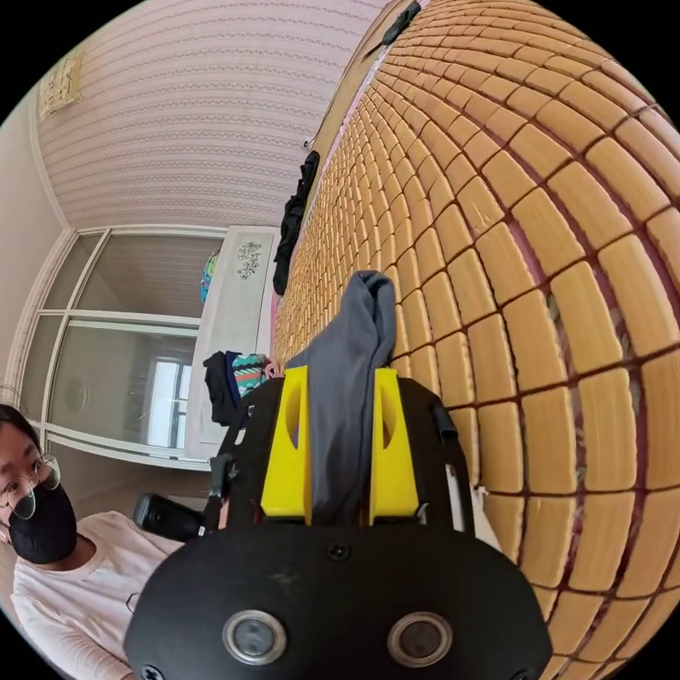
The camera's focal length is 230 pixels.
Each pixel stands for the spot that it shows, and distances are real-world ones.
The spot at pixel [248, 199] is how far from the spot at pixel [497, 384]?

2012mm

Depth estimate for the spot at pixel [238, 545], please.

37mm

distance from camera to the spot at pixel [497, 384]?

82mm

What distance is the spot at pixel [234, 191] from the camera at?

1483mm

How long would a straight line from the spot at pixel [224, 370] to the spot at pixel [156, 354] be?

1036mm

